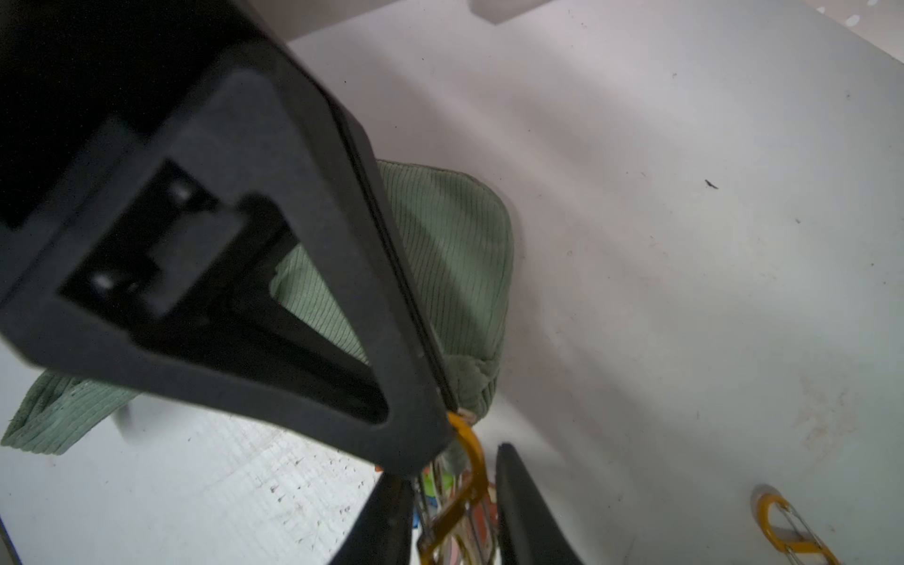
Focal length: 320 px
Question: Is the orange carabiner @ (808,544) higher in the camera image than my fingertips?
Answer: no

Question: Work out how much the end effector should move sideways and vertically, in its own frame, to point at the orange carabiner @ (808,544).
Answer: 0.20 metres right and 0.11 metres down

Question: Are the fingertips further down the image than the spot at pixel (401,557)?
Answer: no

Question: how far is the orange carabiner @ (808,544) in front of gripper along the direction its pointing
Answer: 0.03 metres

